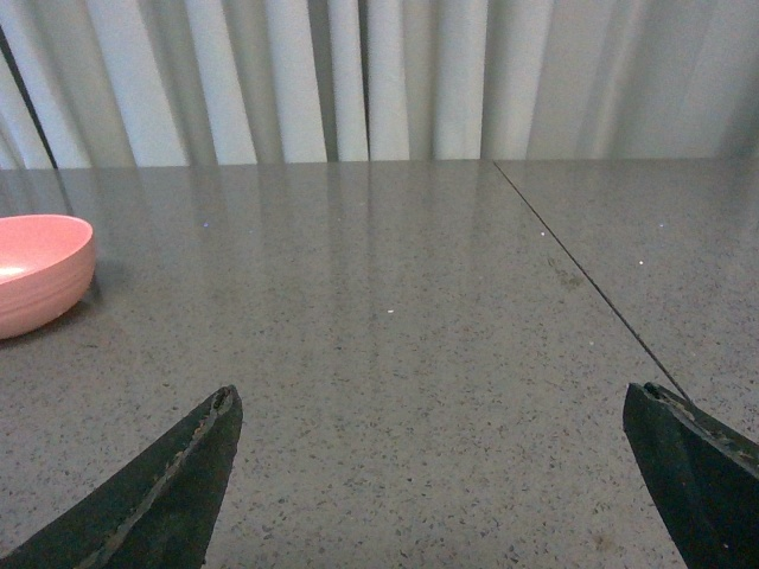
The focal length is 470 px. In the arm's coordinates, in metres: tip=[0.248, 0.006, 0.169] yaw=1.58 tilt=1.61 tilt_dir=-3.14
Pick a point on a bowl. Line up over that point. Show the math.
Bowl: at (36, 279)
Where the gripper would land: below the picture
Offset right in the picture ≈ -0.225 m
Offset up in the picture ≈ 0.185 m
Picture right, in the arm's axes = (cos(yaw), sin(yaw)) = (cos(1.58), sin(1.58)) = (-0.009, 1.000)
Picture up, in the arm's axes = (-sin(yaw), cos(yaw)) = (-1.000, -0.009)
Move = offset right · picture right + offset up · picture up = -0.225 · (-0.009, 1.000) + 0.185 · (-1.000, -0.009) = (-0.183, -0.227) m
New position = tip + move = (0.248, 0.006) + (-0.183, -0.227) = (0.065, -0.221) m
Distance to move = √((-0.183)² + (-0.227)²) = 0.292 m
Lined up already (within 0.02 m)? 0.292 ≥ 0.02, so no
